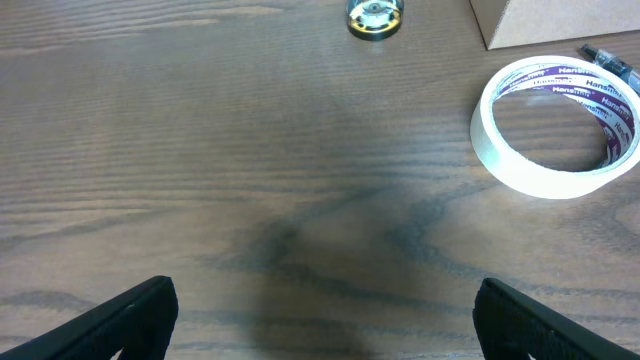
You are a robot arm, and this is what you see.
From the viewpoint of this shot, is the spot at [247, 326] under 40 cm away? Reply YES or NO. YES
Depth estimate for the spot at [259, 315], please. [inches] About 7.5 in.
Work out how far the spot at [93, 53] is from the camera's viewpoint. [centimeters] The camera is 30.1 cm from the spot at [93, 53].
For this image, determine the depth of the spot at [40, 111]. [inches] Around 11.1 in.
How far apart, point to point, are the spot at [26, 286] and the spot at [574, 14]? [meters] About 0.415 m, straight-line.
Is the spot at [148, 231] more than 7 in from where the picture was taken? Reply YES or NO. YES
